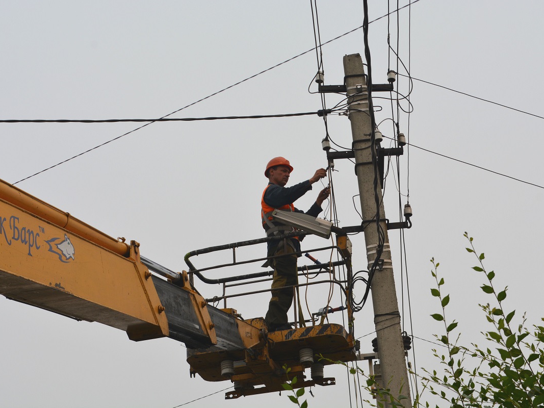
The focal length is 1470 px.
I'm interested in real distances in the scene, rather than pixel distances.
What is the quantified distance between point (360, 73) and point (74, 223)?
860 centimetres

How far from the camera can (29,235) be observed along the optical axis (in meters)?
9.05

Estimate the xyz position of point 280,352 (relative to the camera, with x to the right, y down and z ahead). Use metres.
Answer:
(0.09, 1.71, 16.97)

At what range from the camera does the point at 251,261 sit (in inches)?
669

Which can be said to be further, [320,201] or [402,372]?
[320,201]

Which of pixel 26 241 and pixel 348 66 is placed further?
pixel 348 66

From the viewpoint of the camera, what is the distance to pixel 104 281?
33.8ft

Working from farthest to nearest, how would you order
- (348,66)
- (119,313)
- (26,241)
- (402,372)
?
(348,66), (402,372), (119,313), (26,241)

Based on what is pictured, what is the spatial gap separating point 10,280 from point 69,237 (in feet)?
3.39

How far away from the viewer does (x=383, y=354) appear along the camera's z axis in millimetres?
15442

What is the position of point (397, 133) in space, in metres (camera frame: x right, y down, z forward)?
(1.57, -0.88, 18.36)

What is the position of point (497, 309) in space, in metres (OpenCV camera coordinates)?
(1.26, 0.59, 8.23)

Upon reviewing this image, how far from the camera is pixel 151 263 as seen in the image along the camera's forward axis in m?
11.9

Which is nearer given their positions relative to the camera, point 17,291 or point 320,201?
point 17,291

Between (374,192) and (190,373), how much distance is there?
319 cm

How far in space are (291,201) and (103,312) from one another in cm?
735

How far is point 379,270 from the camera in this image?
16075mm

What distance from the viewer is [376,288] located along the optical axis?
1598 cm

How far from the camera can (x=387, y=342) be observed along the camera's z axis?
15.4m

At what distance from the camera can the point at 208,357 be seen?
16783mm

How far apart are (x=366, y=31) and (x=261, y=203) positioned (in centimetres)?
305

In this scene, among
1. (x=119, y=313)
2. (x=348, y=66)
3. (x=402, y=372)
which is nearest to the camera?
(x=119, y=313)

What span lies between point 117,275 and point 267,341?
6145 millimetres
